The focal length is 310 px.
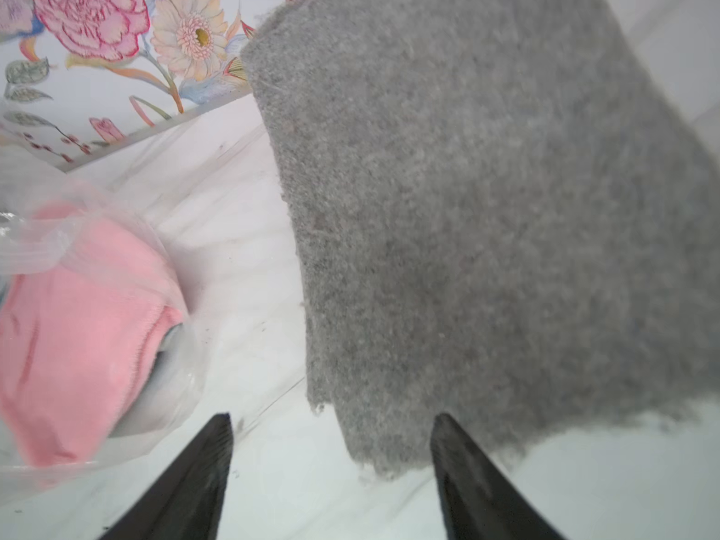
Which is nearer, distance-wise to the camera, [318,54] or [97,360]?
[318,54]

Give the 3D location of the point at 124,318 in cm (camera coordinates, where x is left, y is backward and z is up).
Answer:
(26.3, -32.1, -5.0)

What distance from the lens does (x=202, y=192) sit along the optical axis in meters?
0.417

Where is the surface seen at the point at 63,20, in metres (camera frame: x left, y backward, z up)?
(0.404, -0.368, 0.315)

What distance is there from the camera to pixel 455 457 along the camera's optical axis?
0.277 feet

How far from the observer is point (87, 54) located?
40.9 cm

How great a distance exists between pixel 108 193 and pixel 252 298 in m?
0.355

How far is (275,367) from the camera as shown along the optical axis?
12.63 inches

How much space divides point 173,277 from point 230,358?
109mm

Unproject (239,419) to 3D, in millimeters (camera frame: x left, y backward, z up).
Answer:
(128, -316, -145)

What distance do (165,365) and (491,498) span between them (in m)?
0.395

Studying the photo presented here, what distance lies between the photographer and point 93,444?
0.987 feet

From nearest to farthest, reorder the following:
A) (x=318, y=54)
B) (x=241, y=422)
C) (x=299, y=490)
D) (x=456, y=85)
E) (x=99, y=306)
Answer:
(x=456, y=85) < (x=318, y=54) < (x=299, y=490) < (x=241, y=422) < (x=99, y=306)

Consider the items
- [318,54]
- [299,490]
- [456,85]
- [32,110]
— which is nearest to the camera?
[456,85]

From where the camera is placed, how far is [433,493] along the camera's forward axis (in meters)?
0.259

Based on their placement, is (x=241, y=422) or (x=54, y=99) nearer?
(x=241, y=422)

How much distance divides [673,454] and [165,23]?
666 mm

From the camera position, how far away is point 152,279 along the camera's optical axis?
322mm

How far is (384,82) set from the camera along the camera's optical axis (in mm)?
176

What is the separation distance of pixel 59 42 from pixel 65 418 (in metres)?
0.475

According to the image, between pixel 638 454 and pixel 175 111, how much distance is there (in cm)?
69.9

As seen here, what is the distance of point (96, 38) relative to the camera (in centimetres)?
39.4
